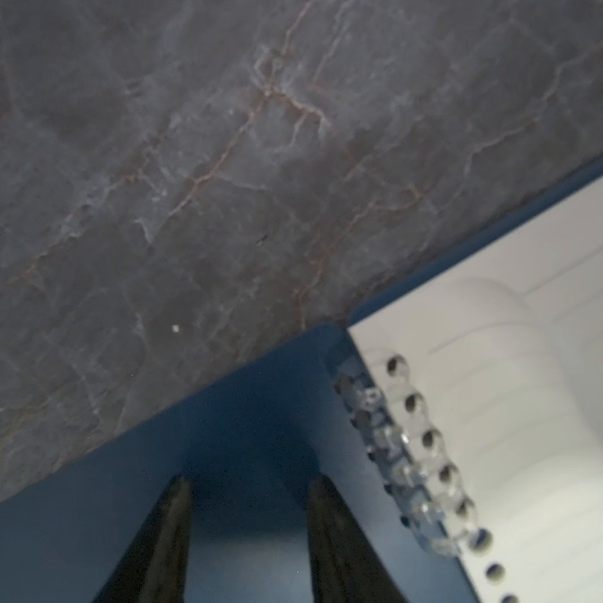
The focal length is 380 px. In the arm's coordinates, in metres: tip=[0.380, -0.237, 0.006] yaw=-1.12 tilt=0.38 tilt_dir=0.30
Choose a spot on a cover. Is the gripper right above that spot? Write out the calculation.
Cover: at (95, 528)
Where the gripper would land: (252, 482)
Offset right in the picture: about -0.040 m
Offset up in the picture: about -0.011 m
Picture right, in the arm's axes = (cos(yaw), sin(yaw)) = (cos(-1.12), sin(-1.12)) = (0.436, -0.900)
Picture up, in the arm's axes = (-sin(yaw), cos(yaw)) = (0.900, 0.436)
Move = offset right * picture right + offset up * picture up = -0.040 * (0.436, -0.900) + (-0.011) * (0.900, 0.436) = (-0.027, 0.031) m
Target = tip + move = (0.380, -0.237) + (-0.027, 0.031) = (0.353, -0.206) m
Distance to move = sqrt((-0.027)^2 + 0.031^2) = 0.041 m
Lined up (within 0.02 m)? 0.041 >= 0.02, so no
